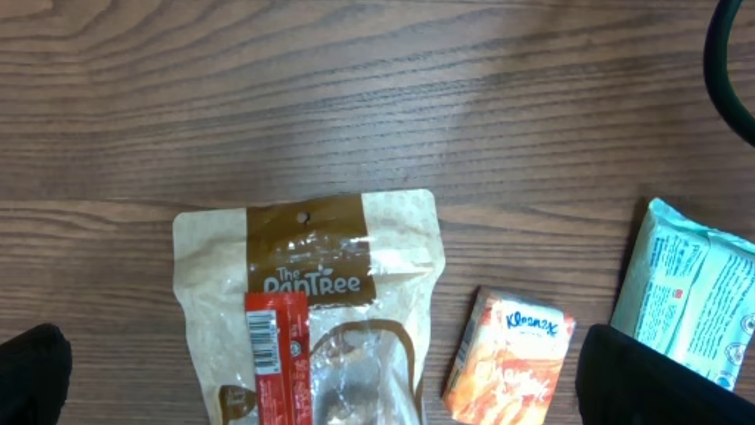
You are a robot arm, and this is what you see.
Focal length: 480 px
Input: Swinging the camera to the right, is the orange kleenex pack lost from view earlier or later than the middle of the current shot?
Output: later
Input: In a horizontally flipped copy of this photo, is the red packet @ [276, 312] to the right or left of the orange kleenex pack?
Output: right
